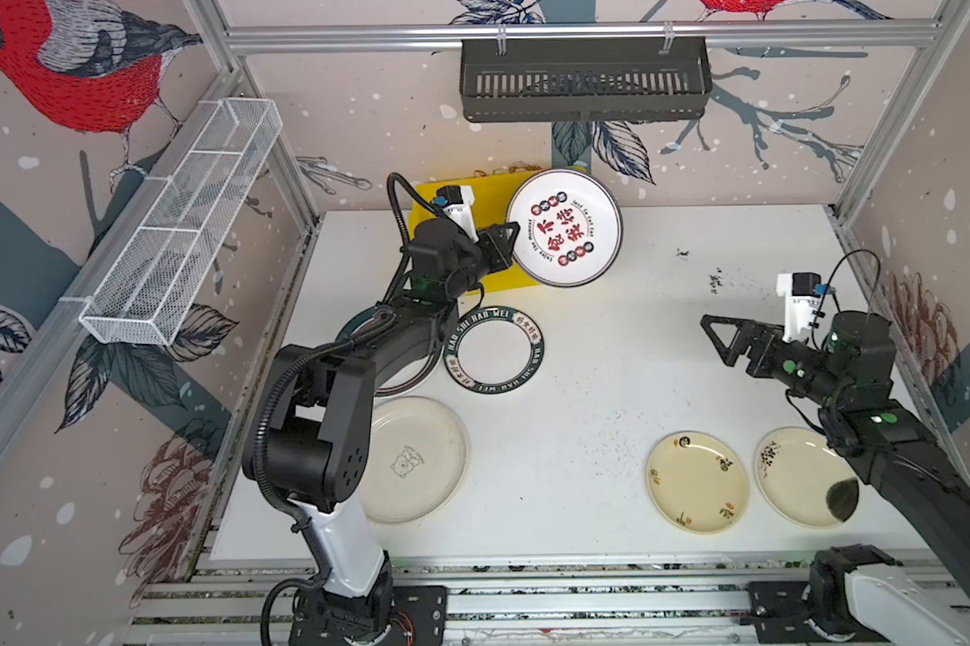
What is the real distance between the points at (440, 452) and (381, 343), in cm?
37.2
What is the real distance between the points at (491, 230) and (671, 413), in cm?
43.2
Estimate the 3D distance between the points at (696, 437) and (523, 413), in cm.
28.3
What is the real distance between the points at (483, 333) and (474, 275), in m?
0.245
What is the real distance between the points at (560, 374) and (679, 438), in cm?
22.5
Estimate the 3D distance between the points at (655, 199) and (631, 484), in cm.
64.4
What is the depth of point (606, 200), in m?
0.954
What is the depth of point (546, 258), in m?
0.934
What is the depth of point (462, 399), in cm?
95.5
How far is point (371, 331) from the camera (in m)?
0.611
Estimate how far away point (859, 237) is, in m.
1.271
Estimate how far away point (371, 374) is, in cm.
52.1
